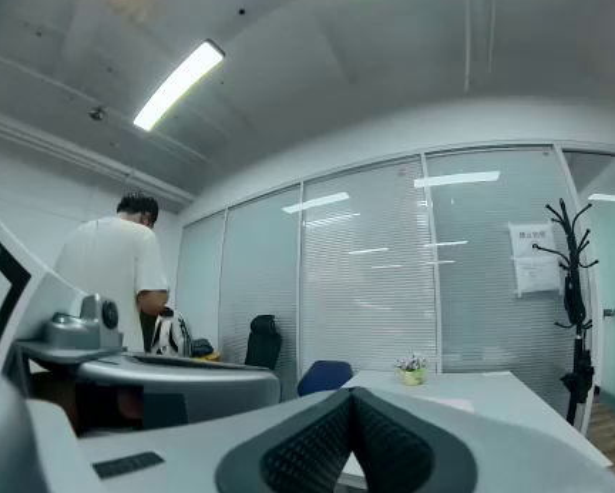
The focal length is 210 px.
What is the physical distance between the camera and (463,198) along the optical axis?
1250 mm

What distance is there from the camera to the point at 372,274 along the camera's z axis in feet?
4.820

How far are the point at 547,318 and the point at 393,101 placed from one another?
219.3 centimetres

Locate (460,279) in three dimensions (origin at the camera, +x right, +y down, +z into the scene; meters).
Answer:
(0.963, 0.188, 1.128)

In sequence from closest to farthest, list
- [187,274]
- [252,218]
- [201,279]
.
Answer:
1. [252,218]
2. [201,279]
3. [187,274]

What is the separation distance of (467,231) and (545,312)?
73.9 cm

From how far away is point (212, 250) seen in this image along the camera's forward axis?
2631 mm

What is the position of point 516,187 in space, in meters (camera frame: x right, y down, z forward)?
(1.385, -0.478, 1.052)

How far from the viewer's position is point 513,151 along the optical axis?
111.1 centimetres

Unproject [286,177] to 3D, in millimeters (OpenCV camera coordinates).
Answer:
(-220, -708, 2234)

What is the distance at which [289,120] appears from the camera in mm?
2523

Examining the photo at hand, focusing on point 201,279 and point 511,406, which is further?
point 201,279

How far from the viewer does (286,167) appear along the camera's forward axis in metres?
2.281

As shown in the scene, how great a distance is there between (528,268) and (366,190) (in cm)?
130.5

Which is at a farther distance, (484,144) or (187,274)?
(187,274)

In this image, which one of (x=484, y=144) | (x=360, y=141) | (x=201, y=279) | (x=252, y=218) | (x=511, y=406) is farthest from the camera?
(x=201, y=279)

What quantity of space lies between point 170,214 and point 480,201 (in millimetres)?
4097

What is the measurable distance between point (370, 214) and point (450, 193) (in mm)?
611

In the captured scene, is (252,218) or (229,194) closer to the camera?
(252,218)

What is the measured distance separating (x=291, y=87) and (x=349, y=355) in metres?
3.007

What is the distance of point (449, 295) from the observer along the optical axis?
3.750 feet

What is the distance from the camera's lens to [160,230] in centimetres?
321.8

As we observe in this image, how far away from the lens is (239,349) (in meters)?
1.987
